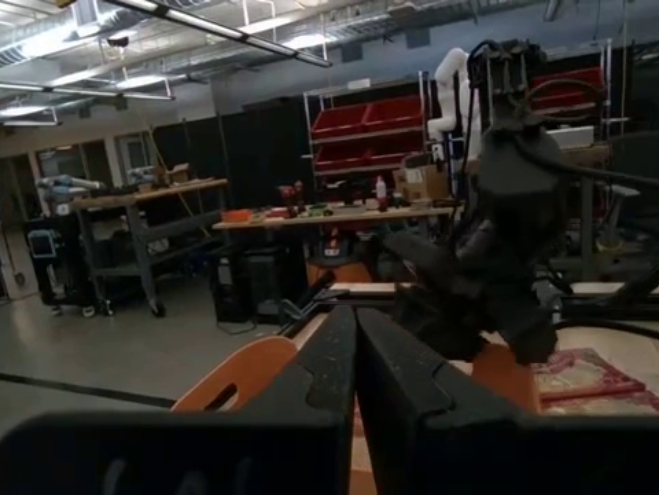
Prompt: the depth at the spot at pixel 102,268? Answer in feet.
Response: Roughly 12.6 ft.

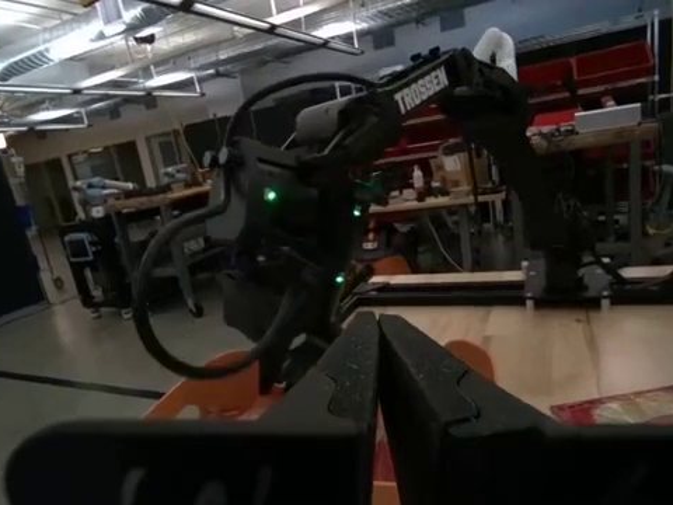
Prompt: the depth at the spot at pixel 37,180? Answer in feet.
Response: Roughly 17.5 ft.

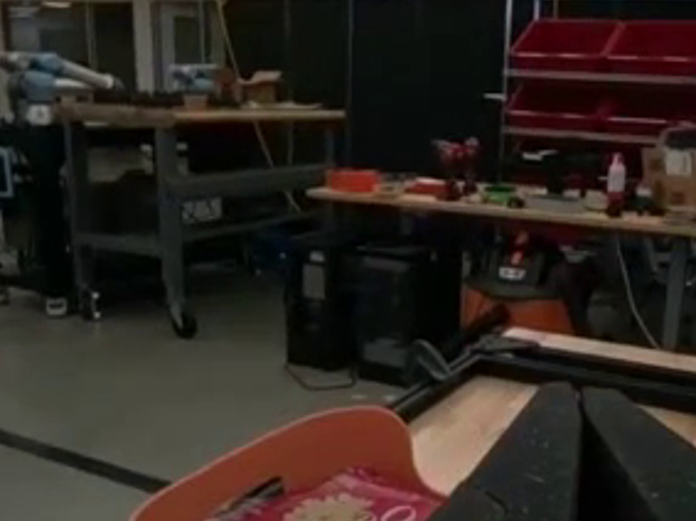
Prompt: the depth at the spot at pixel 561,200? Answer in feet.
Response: Roughly 10.4 ft.

